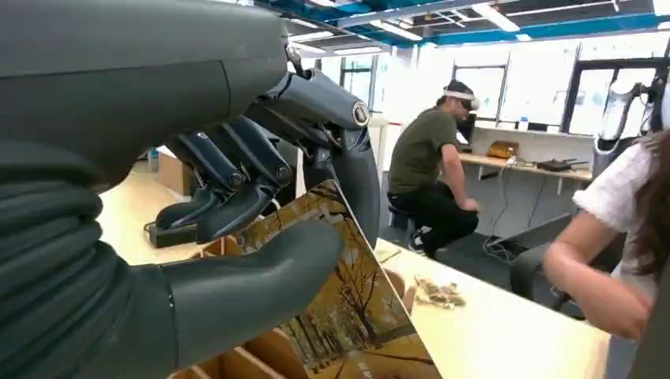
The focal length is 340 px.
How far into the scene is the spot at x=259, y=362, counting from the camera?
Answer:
Looks like 210 millimetres.
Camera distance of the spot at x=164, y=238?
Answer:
572 millimetres.
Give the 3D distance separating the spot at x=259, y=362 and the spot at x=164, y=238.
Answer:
Just about 440 millimetres.
